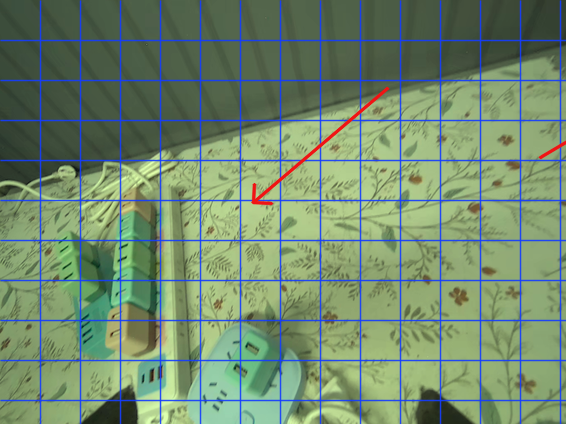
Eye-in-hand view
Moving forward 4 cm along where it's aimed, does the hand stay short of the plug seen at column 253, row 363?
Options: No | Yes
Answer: Yes
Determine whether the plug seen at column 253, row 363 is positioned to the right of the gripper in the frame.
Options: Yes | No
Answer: No
